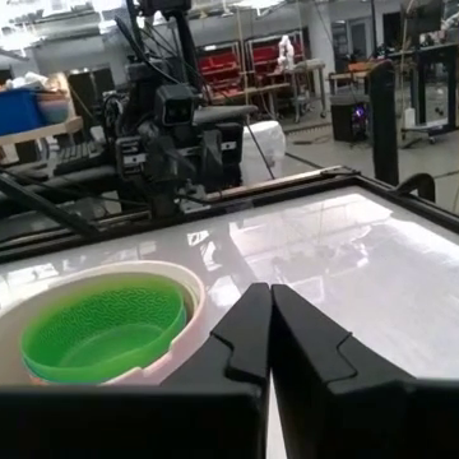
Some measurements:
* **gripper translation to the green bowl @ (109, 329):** 0.110m to the left, then 0.149m down, then 0.208m forward
